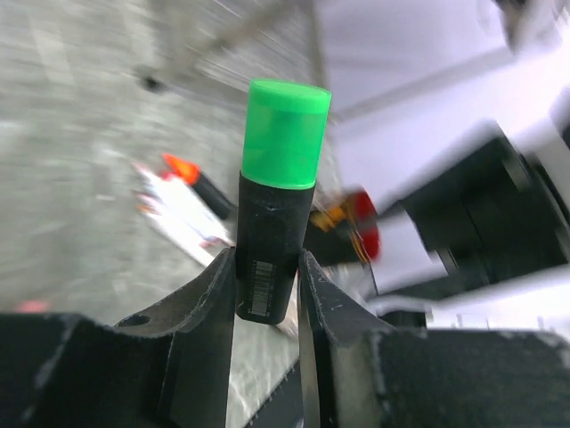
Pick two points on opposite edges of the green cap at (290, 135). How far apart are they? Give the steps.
True span ≈ 2.5 cm
Edge pixels: (246, 128), (321, 141)
Span in pixels = √((321 − 246)² + (141 − 128)²) = 76 px
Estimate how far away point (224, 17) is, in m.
0.476
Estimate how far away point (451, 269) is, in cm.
23.8
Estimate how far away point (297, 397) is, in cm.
44.9
